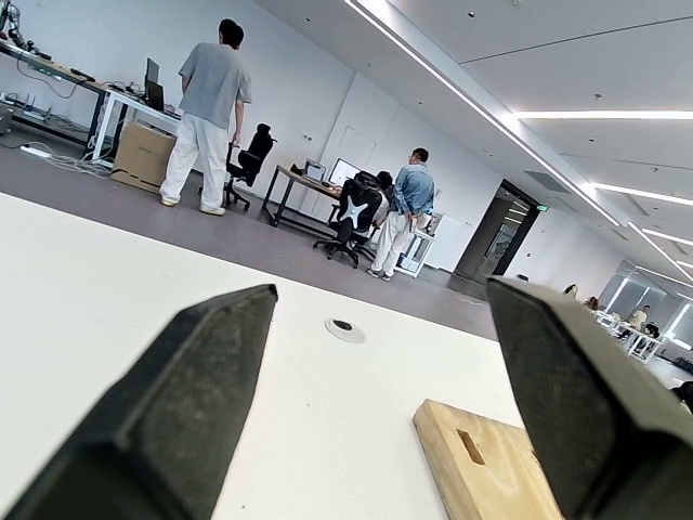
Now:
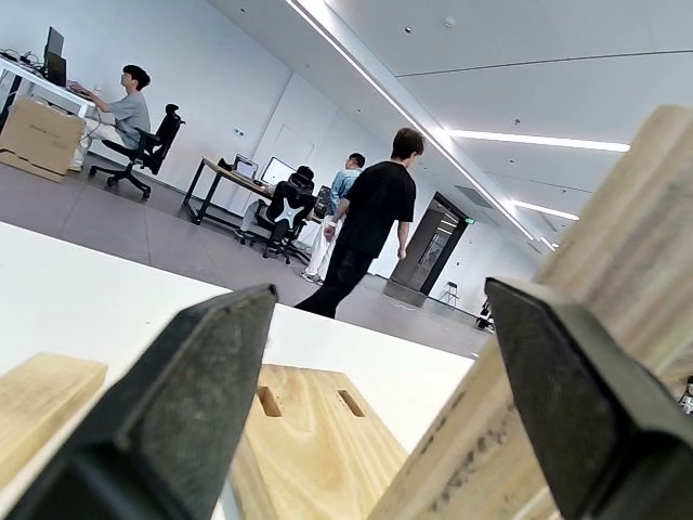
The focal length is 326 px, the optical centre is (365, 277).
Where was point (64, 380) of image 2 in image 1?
hidden
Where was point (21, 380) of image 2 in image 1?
hidden
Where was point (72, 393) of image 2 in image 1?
hidden
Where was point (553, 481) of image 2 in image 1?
on the gripper
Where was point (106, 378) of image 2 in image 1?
hidden
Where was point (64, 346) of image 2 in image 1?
hidden
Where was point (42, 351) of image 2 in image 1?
hidden
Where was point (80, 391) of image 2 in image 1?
hidden
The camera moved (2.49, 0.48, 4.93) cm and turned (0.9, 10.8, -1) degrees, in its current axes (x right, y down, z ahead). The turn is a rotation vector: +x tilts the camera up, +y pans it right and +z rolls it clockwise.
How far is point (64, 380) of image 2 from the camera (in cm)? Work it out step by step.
Same point in image 1: hidden, so can't triangulate
Depth by eye ~ 20.2 cm
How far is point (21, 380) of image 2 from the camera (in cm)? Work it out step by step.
Same point in image 1: hidden, so can't triangulate
Depth by eye ~ 18.6 cm
